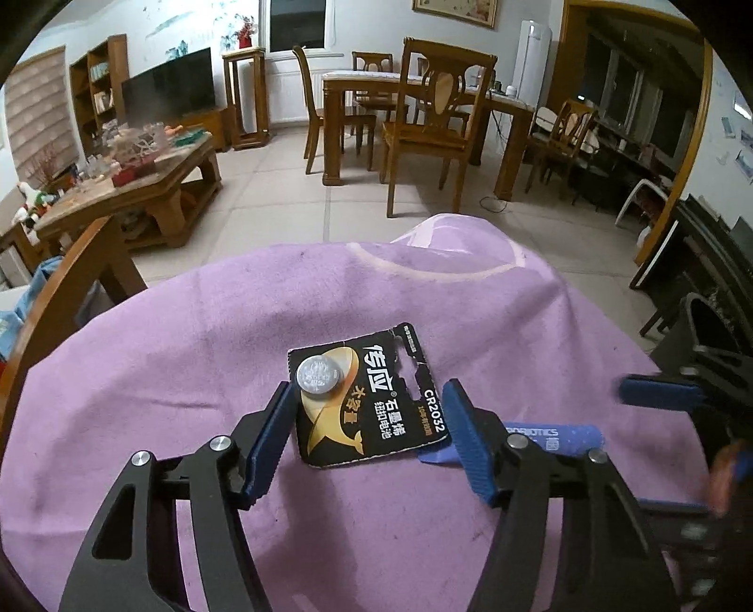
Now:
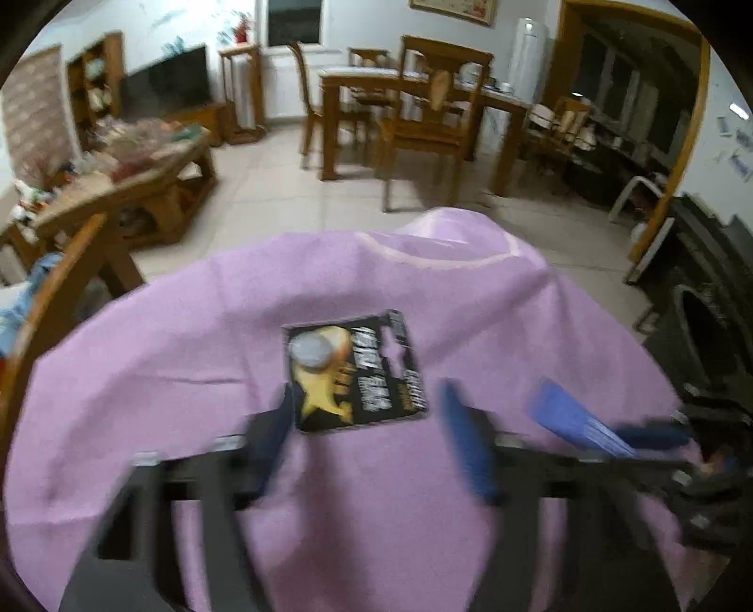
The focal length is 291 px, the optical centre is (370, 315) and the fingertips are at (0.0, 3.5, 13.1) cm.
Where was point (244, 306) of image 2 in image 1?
[223, 325]
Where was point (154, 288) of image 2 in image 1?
[136, 303]
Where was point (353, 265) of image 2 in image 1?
[342, 280]
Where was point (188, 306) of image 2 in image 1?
[168, 324]
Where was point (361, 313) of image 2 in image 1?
[361, 332]
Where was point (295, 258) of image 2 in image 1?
[279, 273]
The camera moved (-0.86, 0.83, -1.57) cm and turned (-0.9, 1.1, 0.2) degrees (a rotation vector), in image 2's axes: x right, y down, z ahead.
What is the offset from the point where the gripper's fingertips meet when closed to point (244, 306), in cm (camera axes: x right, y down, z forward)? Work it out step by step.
Match in image 1: (223, 325)
Lens distortion: too large to triangulate
Depth by eye ~ 15.4 cm
Right of the camera ~ -7.1 cm
Down from the camera ~ -0.5 cm
From the fingertips = (right, down, depth) - fingertips = (-7.1, -0.5, 15.4) - (0.0, 3.5, 13.1) = (-7.1, -4.0, 2.3) cm
Between the fingers? no
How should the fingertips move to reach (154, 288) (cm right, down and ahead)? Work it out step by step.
Match in image 1: (136, 303)
Lens distortion: too large to triangulate
Depth by eye ~ 15.7 cm
Right of the camera ~ -14.7 cm
Down from the camera ~ -1.8 cm
From the fingertips = (right, down, depth) - fingertips = (-14.7, -1.8, 15.7) - (0.0, 3.5, 13.1) = (-14.7, -5.3, 2.6) cm
Between the fingers? no
